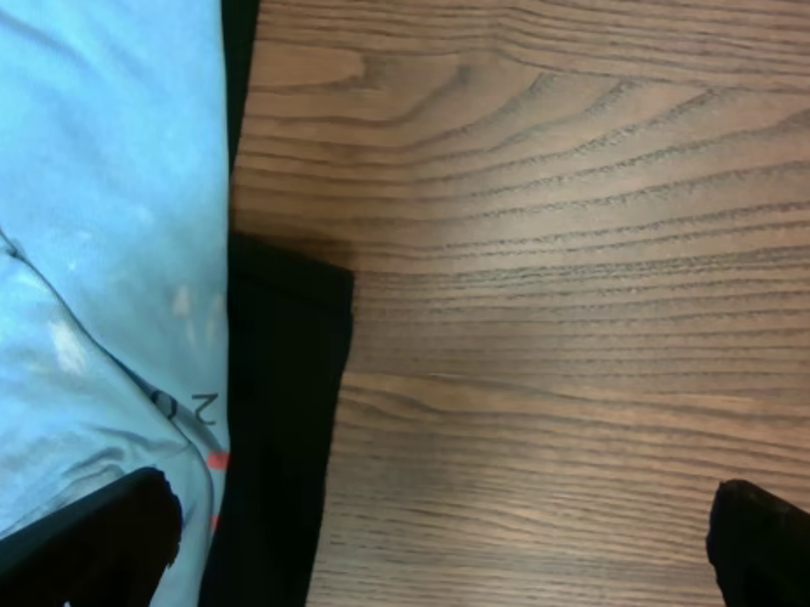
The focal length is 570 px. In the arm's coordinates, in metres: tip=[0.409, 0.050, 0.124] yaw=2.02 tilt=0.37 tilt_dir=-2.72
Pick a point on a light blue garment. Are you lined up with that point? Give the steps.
Light blue garment: at (54, 150)
Spot straight below the gripper: (438, 355)
Offset right in the image ~ -0.138 m
Offset up in the image ~ 0.077 m
Image right, in the arm's axes = (cos(yaw), sin(yaw)) = (cos(2.02), sin(2.02)) = (-0.434, 0.901)
Image up, in the arm's axes = (-sin(yaw), cos(yaw)) = (-0.901, -0.434)
Move = offset right * image right + offset up * image up = -0.138 * (-0.434, 0.901) + 0.077 * (-0.901, -0.434) = (-0.009, -0.158) m
Target = tip + move = (0.409, 0.050) + (-0.009, -0.158) = (0.400, -0.108) m
Distance to move = sqrt((-0.009)**2 + (-0.158)**2) = 0.158 m
Lined up (within 0.02 m)? 0.158 >= 0.02, so no
